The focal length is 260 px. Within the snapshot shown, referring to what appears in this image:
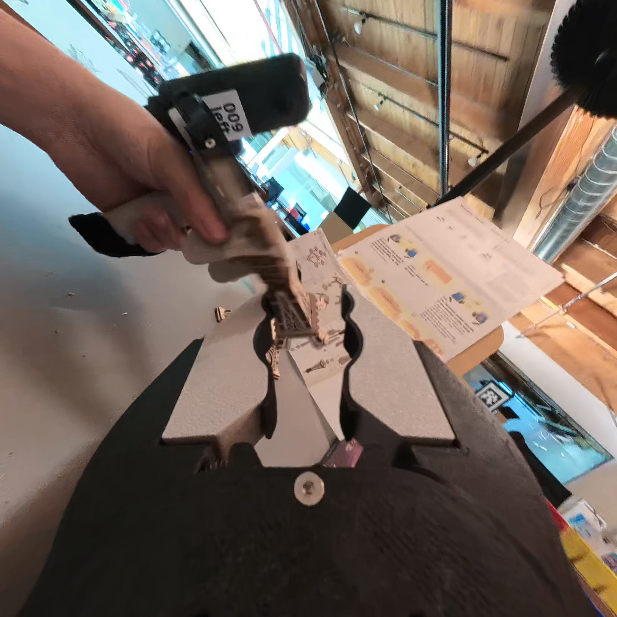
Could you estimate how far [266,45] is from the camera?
15.840 feet

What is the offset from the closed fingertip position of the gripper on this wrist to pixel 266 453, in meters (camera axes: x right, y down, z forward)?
(-0.035, 0.138, 0.067)

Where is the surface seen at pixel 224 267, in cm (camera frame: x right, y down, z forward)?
(-6.3, -3.1, 19.3)

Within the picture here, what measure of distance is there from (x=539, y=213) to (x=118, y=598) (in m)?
3.960

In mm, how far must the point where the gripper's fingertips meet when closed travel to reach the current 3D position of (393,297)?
367

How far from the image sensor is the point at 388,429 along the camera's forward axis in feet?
0.211

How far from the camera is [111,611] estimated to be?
0.037 meters

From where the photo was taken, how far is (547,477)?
2.003 meters

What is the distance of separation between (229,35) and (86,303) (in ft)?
22.010

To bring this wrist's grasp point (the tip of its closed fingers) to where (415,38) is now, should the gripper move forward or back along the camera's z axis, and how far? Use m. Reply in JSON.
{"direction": "forward", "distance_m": 3.185}

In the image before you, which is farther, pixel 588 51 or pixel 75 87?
pixel 588 51

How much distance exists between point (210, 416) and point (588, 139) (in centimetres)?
323.4

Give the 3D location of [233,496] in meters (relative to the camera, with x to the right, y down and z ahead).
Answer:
(-0.014, 0.035, 0.049)

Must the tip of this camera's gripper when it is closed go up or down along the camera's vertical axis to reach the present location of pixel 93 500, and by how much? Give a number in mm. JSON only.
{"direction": "down", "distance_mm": 52}

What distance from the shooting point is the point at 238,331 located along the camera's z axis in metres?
0.096

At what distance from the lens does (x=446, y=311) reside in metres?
0.466

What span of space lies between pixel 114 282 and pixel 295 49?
6.545m

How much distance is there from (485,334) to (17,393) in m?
0.543

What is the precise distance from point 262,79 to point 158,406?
0.731ft

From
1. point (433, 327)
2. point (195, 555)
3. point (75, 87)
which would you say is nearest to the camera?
point (195, 555)

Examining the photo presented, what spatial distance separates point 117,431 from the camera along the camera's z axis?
0.207ft

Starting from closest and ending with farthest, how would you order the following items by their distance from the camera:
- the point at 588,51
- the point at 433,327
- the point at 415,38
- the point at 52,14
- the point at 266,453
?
the point at 266,453
the point at 433,327
the point at 52,14
the point at 588,51
the point at 415,38

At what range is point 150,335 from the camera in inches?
8.21

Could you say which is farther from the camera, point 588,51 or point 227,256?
point 588,51

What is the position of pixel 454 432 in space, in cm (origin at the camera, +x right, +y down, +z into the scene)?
(3.6, 3.0, 6.4)

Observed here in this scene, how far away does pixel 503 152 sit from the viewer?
2.775ft

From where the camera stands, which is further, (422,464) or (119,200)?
(119,200)
